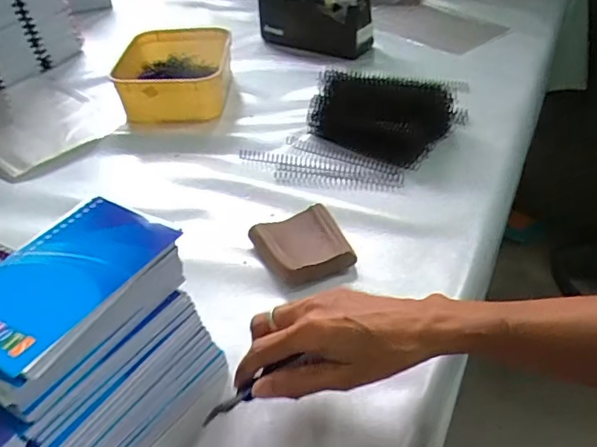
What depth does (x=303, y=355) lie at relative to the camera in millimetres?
353

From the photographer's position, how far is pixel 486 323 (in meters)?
0.349

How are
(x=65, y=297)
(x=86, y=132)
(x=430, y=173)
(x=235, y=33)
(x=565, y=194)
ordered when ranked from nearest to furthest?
1. (x=65, y=297)
2. (x=430, y=173)
3. (x=86, y=132)
4. (x=235, y=33)
5. (x=565, y=194)

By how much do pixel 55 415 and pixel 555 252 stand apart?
1875 millimetres

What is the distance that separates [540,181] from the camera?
1.647 meters

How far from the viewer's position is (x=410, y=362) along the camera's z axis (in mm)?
345

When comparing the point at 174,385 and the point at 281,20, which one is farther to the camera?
the point at 281,20

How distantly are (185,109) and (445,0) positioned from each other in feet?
2.566

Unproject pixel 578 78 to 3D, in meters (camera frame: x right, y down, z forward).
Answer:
(0.813, -0.421, 1.507)

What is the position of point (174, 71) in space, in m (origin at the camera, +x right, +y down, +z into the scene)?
(-0.199, -0.246, 0.856)

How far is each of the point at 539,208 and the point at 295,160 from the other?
51.82 inches

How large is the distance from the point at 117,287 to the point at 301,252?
0.734ft

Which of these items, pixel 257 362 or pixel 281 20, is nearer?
pixel 257 362

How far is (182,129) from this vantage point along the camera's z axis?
2.478 feet

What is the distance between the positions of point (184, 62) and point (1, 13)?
28.1 centimetres

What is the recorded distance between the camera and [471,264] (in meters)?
0.527

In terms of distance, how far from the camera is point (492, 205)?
1.937 feet

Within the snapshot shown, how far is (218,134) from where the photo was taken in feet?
2.429

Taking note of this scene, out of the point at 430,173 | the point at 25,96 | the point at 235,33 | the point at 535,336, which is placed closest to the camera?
the point at 535,336

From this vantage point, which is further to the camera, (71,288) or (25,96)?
(25,96)

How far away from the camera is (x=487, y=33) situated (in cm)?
104.1

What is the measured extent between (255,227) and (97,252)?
0.736ft

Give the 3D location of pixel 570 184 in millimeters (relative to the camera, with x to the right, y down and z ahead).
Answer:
(871, -124, 1663)
